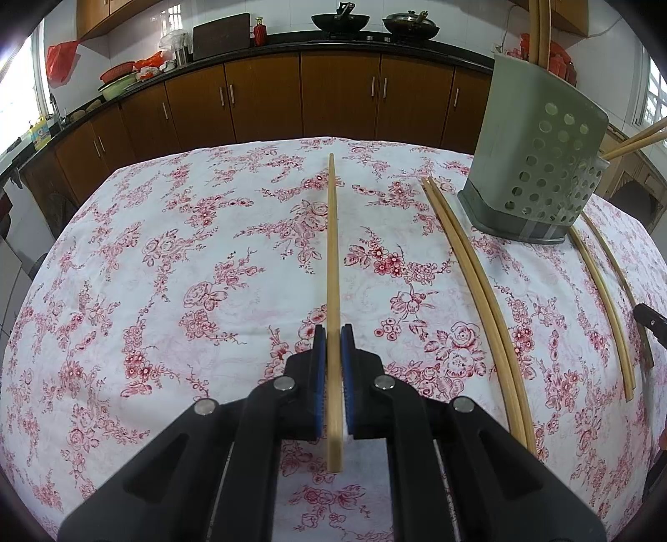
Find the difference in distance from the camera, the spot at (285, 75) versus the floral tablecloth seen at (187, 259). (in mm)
780 mm
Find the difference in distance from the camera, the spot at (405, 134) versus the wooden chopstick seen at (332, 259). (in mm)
1038 mm
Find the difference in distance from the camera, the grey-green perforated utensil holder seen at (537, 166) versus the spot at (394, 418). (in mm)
68 mm
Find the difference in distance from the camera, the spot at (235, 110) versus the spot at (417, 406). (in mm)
1005 mm
